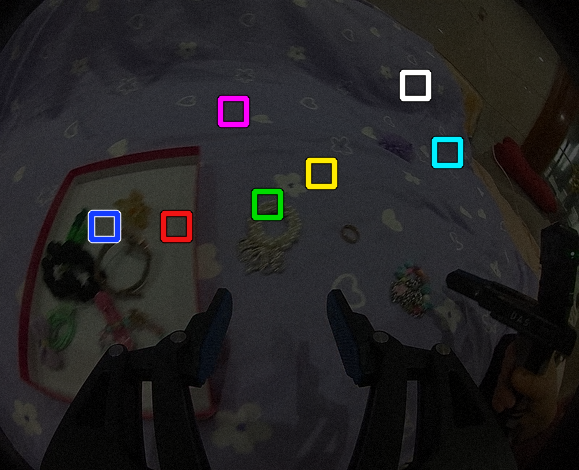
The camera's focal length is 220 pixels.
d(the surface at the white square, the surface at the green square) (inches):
24.1
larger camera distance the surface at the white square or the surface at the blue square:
surface at the white square
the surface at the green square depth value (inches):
9.5
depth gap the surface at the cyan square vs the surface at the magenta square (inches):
8.0
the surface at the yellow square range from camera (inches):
11.8
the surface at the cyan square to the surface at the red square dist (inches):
30.6
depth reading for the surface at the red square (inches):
8.5
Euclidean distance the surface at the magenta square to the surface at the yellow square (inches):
7.4
